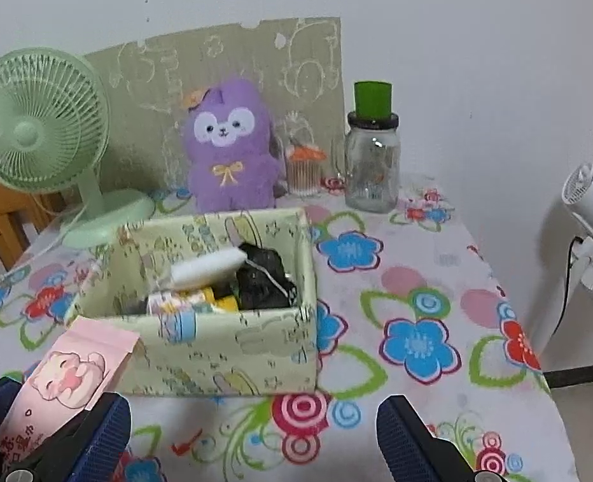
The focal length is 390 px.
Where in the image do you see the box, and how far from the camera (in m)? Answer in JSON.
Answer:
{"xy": [244, 358], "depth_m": 0.283}

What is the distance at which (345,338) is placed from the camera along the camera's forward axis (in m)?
0.370

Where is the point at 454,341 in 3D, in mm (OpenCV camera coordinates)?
(159, 94, 358)

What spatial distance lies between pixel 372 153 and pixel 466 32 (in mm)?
301

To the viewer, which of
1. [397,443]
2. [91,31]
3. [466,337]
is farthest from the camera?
[91,31]

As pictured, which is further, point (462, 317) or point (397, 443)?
point (462, 317)

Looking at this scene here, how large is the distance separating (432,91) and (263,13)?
30.4cm

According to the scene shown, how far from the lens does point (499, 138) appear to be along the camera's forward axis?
649 mm

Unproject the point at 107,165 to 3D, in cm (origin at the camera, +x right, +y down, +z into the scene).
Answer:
(-35.5, -15.5, 68.0)

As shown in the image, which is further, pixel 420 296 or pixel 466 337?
pixel 420 296

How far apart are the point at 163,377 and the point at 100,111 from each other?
1.162 feet

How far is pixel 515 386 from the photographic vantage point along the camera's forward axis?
30.6 cm

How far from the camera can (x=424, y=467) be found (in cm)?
7.8

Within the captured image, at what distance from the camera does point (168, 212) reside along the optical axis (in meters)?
0.628

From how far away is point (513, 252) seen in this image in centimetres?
77.6

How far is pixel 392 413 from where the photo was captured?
0.341 ft

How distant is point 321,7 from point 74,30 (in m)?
0.416

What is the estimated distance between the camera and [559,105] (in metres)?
0.600
